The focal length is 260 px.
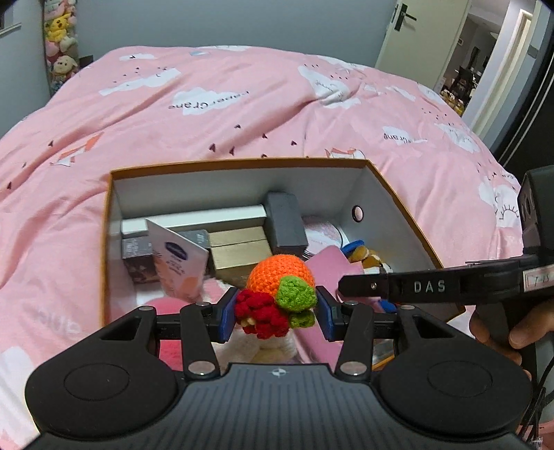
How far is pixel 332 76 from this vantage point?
709 millimetres

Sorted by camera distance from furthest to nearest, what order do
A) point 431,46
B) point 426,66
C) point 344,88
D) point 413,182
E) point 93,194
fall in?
point 426,66 > point 431,46 > point 344,88 > point 413,182 > point 93,194

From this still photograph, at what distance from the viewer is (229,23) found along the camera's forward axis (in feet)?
4.39

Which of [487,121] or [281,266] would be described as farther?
[487,121]

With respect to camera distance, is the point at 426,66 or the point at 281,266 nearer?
the point at 281,266

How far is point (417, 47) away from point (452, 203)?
6.948 feet

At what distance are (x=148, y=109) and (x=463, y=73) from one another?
193.07 inches

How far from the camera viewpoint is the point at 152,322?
0.08 meters

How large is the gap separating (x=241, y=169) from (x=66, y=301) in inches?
8.49

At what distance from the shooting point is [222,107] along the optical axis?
46.0 cm

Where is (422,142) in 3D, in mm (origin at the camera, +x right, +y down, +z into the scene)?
(391, -239, 592)

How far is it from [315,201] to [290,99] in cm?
30.2

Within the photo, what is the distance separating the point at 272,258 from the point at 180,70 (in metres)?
0.63

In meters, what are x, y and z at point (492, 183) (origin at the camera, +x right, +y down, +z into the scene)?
(0.477, -0.104, 0.422)

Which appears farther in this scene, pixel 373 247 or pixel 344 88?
pixel 344 88

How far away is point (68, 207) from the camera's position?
0.23m

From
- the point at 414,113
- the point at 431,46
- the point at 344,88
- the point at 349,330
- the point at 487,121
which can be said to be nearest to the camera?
the point at 349,330

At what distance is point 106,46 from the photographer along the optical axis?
1168 mm

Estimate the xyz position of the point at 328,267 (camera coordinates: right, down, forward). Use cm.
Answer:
(5.0, 3.7, 25.3)

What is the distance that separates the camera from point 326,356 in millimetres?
200

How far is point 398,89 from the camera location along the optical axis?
971 millimetres

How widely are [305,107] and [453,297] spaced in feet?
1.79

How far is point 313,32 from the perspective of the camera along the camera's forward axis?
58.37 inches
